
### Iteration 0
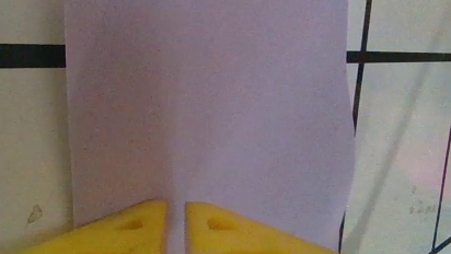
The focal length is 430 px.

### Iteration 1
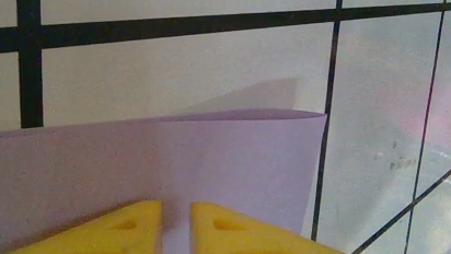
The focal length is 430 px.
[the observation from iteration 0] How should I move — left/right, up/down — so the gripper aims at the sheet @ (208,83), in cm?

right by 0.8; up by 2.5


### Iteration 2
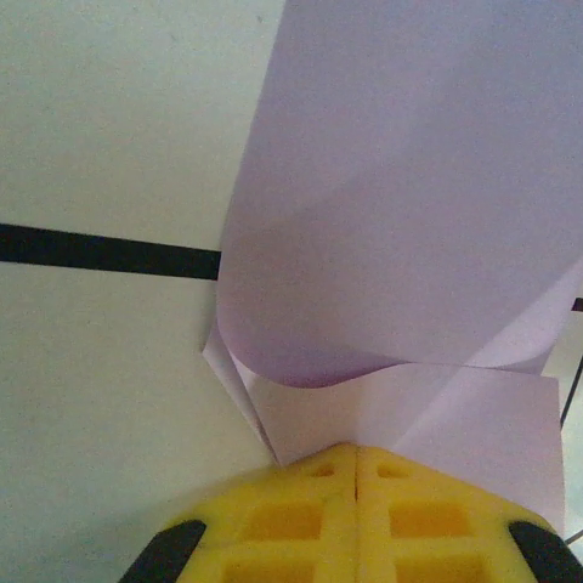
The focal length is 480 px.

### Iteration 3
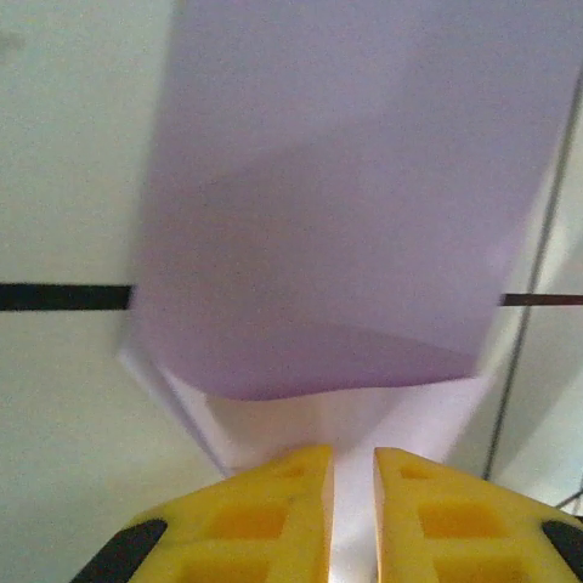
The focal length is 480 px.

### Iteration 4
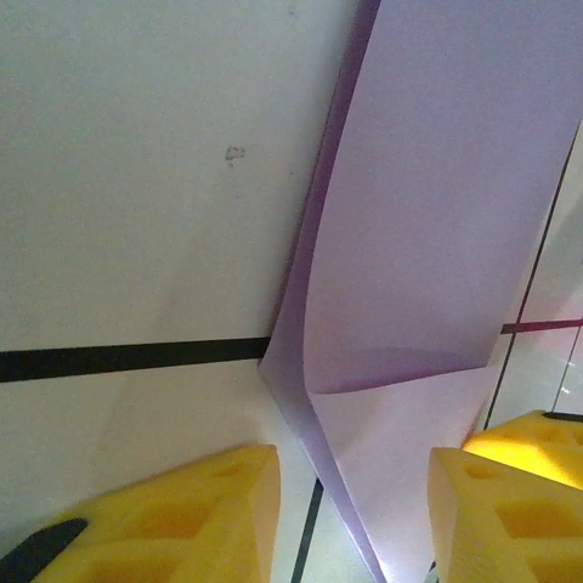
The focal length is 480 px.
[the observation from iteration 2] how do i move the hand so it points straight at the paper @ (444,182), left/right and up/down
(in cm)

right by 1.7; up by 5.2

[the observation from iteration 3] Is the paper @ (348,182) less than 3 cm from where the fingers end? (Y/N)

N

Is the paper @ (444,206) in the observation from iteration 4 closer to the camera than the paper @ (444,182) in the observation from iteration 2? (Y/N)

N

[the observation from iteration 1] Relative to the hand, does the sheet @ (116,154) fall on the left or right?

left

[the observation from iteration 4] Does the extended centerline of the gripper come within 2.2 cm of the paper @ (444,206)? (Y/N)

N

